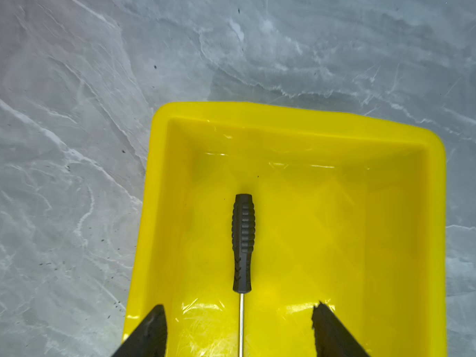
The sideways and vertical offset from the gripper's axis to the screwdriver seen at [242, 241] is 0.1 centimeters to the left and 3.2 centimeters down.
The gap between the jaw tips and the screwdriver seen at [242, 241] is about 9.2 centimeters.
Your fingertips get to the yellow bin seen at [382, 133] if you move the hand 8.5 centimeters to the right, 5.2 centimeters up and 7.9 centimeters forward.
